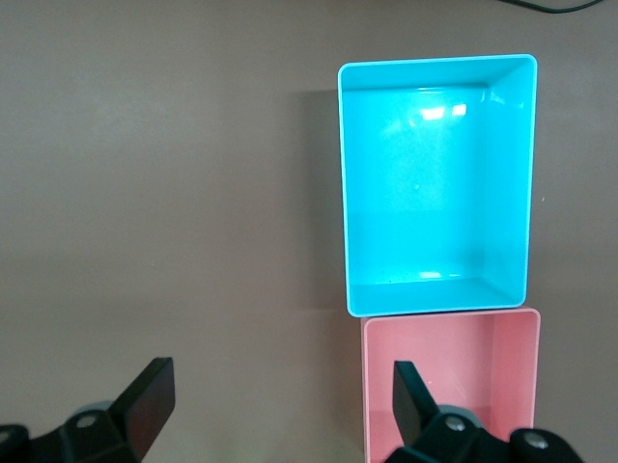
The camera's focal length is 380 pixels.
From the look of it, pixel column 207, row 230 is 574 millimetres from the camera.
From the look of it, pixel column 596, row 84 is 546 millimetres from the camera.
From pixel column 326, row 399 to pixel column 203, row 234 it is 342 millimetres.
The image puts pixel column 27, row 21 at a depth of 520 millimetres.
Of pixel column 203, row 234 and pixel column 127, row 425, the lower depth value goes to pixel column 127, row 425.
The distance from the camera to pixel column 326, row 399 comes out to 626 millimetres.
The distance between the lens and pixel column 214, row 228 is 574 millimetres.
